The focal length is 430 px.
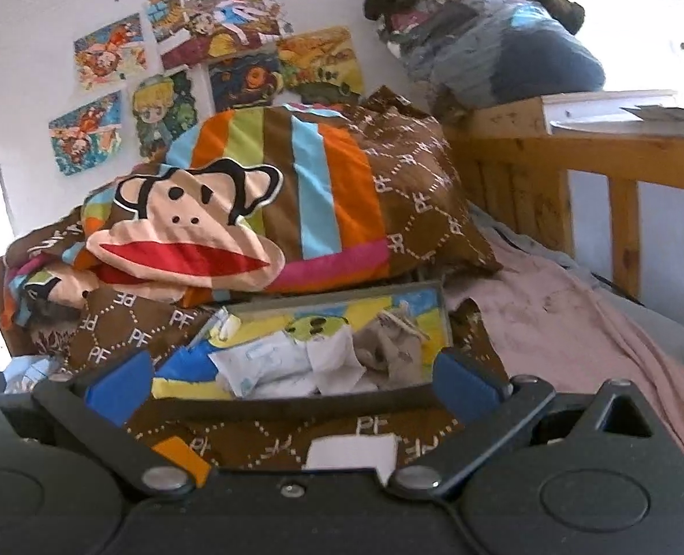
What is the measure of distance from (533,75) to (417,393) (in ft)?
3.11

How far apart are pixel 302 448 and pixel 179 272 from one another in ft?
1.17

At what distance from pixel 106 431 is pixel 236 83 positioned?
1649 mm

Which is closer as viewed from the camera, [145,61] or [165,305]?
[165,305]

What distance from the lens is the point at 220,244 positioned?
2.027 feet

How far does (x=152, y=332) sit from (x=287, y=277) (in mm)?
208

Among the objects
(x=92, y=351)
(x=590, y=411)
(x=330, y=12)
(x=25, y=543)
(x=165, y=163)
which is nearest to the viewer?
(x=25, y=543)

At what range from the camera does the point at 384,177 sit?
2.098 ft

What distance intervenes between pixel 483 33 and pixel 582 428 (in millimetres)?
1225

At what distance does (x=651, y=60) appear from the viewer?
142.1 cm

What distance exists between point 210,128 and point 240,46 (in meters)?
0.85

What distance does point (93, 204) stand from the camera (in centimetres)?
65.9

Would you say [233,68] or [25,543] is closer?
[25,543]

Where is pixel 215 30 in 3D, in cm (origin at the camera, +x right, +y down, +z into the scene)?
(-47.2, -94.8, 143.1)

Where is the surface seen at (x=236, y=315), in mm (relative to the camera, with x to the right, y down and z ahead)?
(-151, 56, 617)

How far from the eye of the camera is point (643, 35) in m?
1.39

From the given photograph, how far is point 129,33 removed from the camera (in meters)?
1.46

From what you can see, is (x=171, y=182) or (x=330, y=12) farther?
(x=330, y=12)

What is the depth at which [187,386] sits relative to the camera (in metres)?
0.44

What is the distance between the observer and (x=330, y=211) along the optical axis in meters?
0.63

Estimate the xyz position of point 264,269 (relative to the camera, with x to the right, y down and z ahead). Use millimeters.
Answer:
(-110, -12, 617)

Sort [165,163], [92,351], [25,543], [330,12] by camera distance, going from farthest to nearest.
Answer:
1. [330,12]
2. [165,163]
3. [92,351]
4. [25,543]

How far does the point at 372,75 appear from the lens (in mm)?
1479
